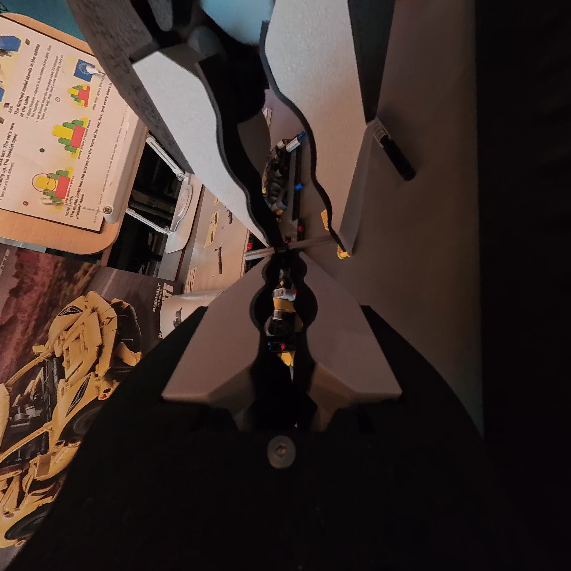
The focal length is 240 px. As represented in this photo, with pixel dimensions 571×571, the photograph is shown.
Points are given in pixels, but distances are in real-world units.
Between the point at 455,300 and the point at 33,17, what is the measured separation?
5264 mm

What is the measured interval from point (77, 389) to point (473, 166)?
48.1 cm

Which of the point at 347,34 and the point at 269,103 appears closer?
the point at 347,34

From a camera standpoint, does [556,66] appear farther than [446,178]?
No

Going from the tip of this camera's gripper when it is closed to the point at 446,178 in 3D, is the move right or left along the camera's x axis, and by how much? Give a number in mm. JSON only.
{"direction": "right", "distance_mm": 92}

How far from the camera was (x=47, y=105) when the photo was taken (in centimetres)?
37.3

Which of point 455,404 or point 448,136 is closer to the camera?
point 455,404

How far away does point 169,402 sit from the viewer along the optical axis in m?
0.063

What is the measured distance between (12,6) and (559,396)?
527.3 cm

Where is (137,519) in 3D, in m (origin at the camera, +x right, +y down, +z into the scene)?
(-0.025, 0.040, 0.041)

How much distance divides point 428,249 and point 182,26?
14.3 centimetres

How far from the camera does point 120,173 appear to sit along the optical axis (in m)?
0.384

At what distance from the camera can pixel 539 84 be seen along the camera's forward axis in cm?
9.7

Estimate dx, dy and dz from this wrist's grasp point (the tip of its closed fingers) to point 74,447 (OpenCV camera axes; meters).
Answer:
(-0.281, 0.230, 0.167)

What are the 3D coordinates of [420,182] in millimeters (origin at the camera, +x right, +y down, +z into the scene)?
(83, -64, 148)

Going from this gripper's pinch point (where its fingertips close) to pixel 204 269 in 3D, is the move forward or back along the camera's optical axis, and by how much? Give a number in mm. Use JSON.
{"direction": "forward", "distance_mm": 216}

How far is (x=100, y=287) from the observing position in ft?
1.185

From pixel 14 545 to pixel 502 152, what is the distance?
22.39 inches

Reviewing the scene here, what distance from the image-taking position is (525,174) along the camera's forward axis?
0.094 m

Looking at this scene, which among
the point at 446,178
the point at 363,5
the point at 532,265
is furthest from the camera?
the point at 446,178

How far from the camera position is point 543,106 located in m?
0.094

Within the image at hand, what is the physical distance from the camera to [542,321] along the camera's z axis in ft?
0.267

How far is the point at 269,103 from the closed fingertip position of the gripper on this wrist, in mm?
305

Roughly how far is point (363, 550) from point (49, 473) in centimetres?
45.0

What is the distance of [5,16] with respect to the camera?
14.23 inches

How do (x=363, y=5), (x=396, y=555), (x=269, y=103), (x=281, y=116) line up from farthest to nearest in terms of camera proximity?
(x=269, y=103)
(x=281, y=116)
(x=363, y=5)
(x=396, y=555)

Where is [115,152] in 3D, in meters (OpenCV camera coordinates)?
(-0.280, -0.219, 0.395)
